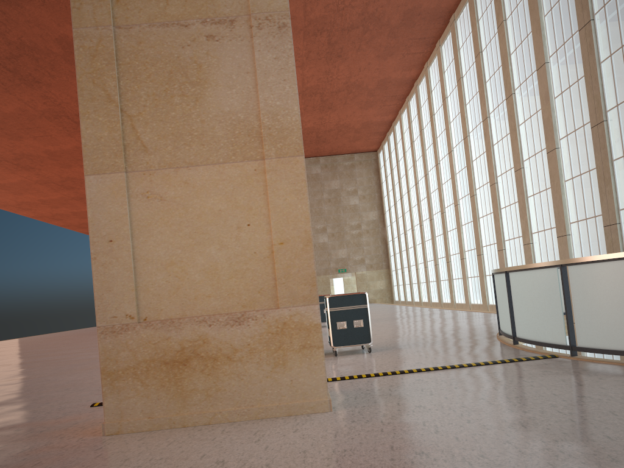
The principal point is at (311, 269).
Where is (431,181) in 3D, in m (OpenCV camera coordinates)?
(9.05, -6.61, 40.74)

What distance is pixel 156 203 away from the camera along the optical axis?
7410mm

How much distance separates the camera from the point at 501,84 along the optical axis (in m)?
26.5

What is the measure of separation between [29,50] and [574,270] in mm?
32877

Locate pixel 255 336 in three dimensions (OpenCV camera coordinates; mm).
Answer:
(-766, 906, 7327)

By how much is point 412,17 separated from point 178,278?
29.9 metres

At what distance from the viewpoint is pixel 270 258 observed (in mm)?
7415

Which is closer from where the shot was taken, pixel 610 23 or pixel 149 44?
pixel 149 44

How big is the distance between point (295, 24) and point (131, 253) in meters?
27.9

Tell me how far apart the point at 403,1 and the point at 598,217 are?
57.8 feet

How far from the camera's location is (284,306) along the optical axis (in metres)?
7.36

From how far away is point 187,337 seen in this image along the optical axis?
7.30 m

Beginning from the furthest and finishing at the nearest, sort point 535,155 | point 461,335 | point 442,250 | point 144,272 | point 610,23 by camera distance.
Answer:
point 442,250 > point 535,155 > point 610,23 > point 461,335 > point 144,272

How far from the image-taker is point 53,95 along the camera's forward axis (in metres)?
37.8

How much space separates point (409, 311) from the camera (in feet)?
110

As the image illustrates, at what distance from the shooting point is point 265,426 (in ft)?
22.2

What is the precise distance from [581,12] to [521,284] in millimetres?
12942

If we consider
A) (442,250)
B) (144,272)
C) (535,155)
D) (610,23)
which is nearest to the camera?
(144,272)

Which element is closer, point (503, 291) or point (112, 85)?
point (112, 85)

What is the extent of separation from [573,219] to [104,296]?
62.6 feet

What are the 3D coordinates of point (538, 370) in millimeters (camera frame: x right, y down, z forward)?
(3696, 1646, 8803)

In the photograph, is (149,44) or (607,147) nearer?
(149,44)

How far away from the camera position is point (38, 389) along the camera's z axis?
13003mm
